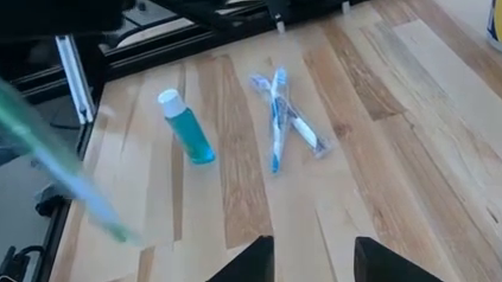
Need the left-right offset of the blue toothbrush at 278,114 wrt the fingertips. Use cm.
The sideways correction needed to align the end effector with the blue toothbrush at 278,114 is 1.1 centimetres to the left.
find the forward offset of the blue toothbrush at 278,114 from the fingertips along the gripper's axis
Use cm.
The fingertips would come level with the blue toothbrush at 278,114 after a forward move of 36.0 centimetres.
